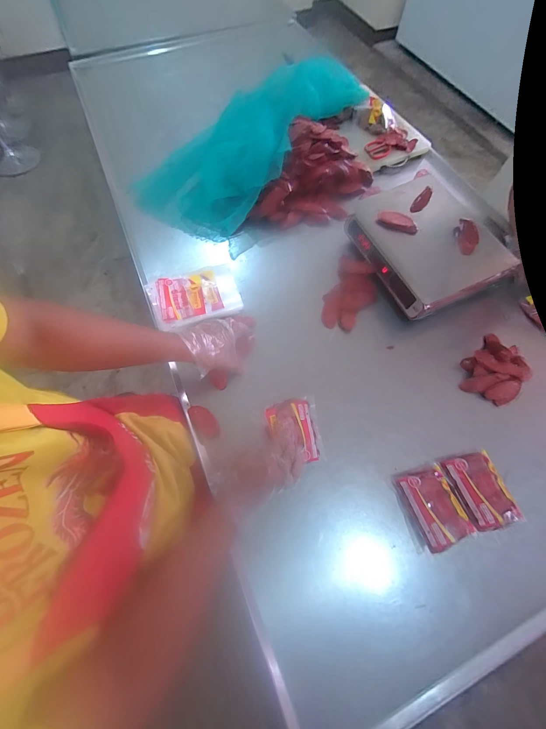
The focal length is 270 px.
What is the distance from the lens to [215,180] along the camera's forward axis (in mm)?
804

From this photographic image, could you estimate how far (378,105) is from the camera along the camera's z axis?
944 mm

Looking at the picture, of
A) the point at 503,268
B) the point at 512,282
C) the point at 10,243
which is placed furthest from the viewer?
the point at 10,243

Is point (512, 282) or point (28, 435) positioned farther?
point (512, 282)

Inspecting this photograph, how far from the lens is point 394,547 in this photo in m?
0.525

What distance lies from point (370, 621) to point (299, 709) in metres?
0.174

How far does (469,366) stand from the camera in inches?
25.90

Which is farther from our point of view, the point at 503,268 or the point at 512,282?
the point at 512,282

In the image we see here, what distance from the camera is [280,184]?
77.6 centimetres

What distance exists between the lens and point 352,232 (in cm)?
74.9

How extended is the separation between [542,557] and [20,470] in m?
0.808

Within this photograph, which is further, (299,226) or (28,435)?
(299,226)

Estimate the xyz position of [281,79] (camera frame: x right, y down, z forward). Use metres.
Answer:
(0.025, -0.874, 0.840)

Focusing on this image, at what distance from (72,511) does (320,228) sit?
855 mm

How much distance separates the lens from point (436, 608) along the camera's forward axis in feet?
1.606

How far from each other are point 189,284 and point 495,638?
3.167 ft

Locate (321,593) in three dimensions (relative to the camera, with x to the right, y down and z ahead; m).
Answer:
(0.091, 0.432, 0.515)

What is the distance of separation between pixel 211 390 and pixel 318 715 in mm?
622

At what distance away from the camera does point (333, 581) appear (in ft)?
1.698

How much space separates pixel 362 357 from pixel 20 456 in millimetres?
642

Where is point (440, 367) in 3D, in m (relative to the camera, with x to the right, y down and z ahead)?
(0.412, 0.007, 0.672)

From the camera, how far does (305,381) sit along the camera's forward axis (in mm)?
695

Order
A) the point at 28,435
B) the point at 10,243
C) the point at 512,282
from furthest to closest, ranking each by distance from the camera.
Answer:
1. the point at 10,243
2. the point at 512,282
3. the point at 28,435
